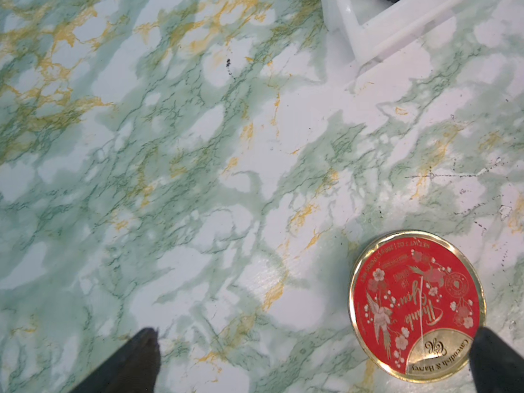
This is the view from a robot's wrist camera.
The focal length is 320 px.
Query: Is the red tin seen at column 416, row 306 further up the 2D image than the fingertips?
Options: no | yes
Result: yes
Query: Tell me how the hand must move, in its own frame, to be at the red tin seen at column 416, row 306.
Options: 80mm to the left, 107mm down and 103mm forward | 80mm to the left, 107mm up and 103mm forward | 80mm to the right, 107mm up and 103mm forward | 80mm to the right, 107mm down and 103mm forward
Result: 80mm to the right, 107mm down and 103mm forward
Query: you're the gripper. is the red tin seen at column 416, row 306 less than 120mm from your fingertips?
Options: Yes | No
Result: No
